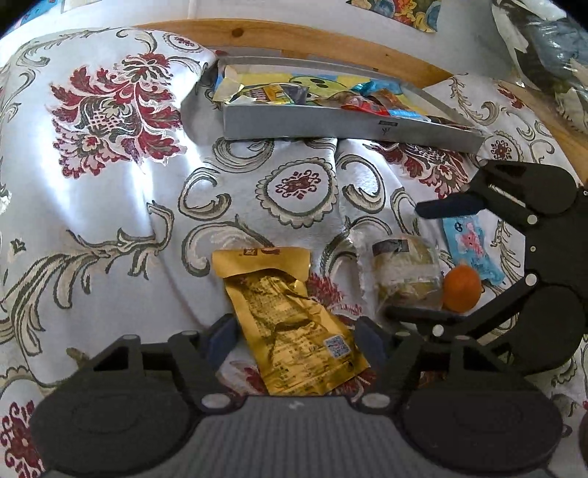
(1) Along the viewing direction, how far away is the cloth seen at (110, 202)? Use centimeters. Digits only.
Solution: 15.1
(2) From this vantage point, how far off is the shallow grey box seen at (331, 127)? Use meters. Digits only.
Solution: 0.249
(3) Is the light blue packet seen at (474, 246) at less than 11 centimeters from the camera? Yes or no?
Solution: no
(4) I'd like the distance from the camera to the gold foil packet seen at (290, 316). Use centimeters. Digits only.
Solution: 15.2
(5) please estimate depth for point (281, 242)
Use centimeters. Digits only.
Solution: 18.0
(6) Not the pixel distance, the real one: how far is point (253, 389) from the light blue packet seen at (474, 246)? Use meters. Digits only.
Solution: 0.228
